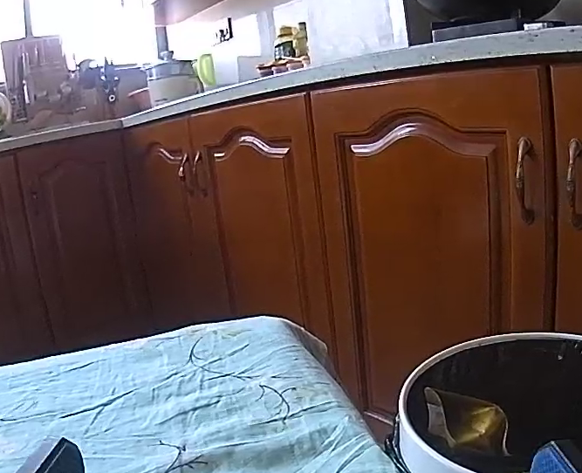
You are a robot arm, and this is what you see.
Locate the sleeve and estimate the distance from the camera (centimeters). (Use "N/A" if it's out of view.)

N/A

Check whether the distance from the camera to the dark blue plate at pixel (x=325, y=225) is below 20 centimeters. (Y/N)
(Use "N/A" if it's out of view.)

N/A

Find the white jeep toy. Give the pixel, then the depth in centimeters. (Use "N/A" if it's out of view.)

N/A

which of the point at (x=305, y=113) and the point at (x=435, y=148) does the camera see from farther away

Probably the point at (x=305, y=113).

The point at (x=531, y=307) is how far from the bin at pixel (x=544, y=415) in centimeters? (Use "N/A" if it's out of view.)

That's roughly 32.2 centimeters.

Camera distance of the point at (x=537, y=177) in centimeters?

Approximately 62.8 centimeters.

